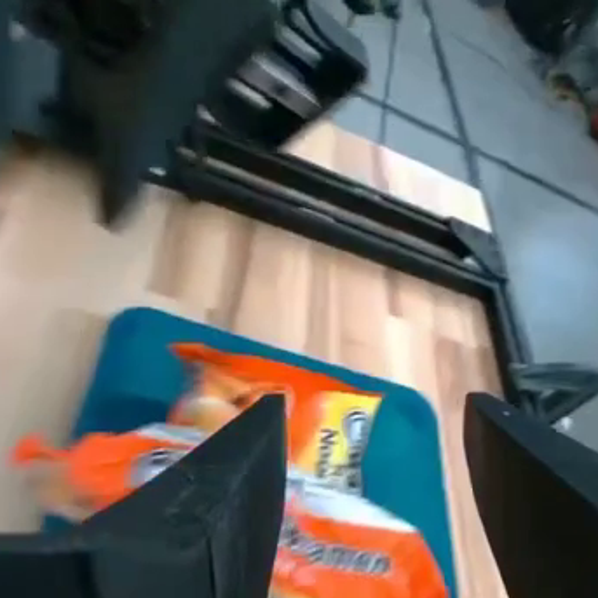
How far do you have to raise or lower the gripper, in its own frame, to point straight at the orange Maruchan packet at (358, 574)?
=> down 0.105 m
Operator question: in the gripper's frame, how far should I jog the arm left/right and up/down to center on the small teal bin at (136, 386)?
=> left 0.120 m / down 0.093 m
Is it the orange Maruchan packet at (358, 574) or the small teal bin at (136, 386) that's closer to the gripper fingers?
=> the orange Maruchan packet
